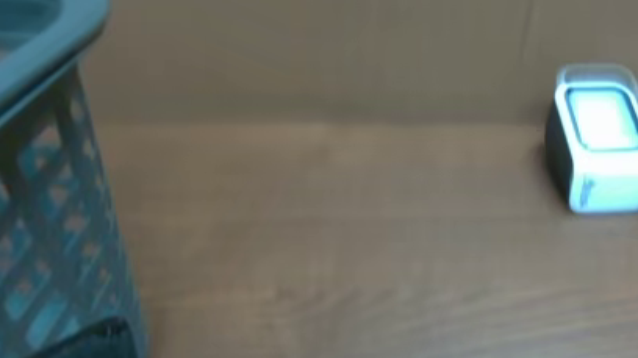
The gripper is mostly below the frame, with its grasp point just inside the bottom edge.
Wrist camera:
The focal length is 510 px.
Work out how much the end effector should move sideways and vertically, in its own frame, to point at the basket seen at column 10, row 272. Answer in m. It's 0.153 m to the left and 0.054 m down in the gripper's frame.
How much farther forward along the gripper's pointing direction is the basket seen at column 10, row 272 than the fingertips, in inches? I'd say 3.6 in.
